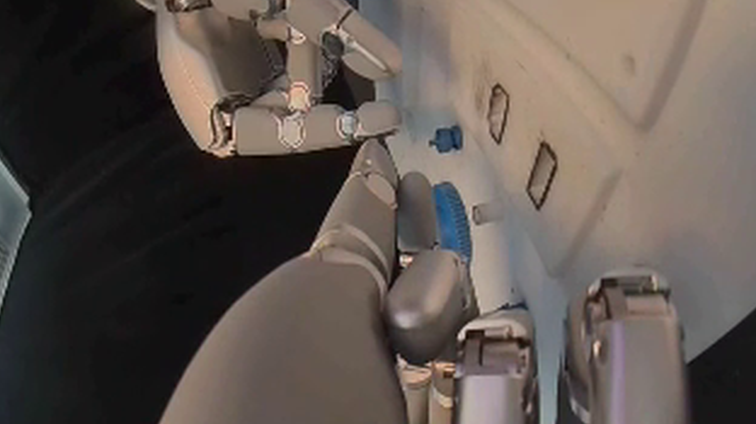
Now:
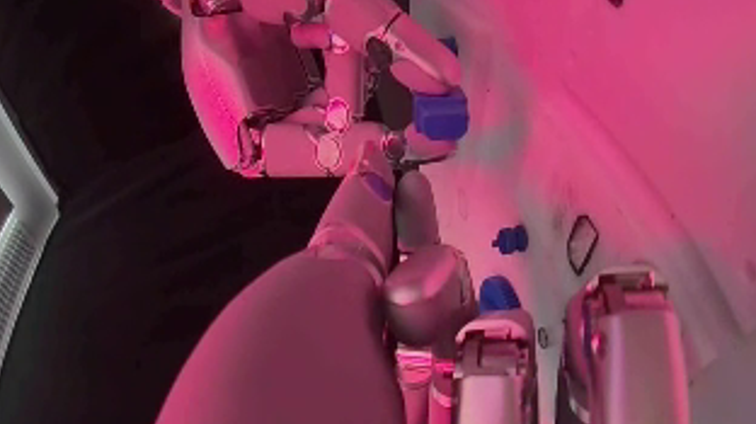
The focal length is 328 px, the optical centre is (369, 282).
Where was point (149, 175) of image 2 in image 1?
[116, 161]
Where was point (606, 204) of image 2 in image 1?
[513, 67]
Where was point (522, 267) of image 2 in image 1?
[460, 165]
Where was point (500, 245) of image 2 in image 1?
[437, 144]
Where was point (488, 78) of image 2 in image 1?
out of view
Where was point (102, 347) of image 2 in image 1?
[83, 336]
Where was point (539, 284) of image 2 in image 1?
[472, 171]
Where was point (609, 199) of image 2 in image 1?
[514, 62]
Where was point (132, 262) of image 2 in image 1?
[105, 249]
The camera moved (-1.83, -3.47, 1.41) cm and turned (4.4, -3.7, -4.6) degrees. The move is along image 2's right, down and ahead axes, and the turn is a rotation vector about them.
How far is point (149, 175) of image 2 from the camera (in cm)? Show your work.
Match in image 1: (116, 161)
Lens distortion: too large to triangulate
Estimated depth ≈ 115.4 cm
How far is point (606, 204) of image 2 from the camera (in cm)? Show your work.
Match in image 1: (513, 67)
Lens distortion: too large to triangulate
Estimated depth ≈ 10.7 cm
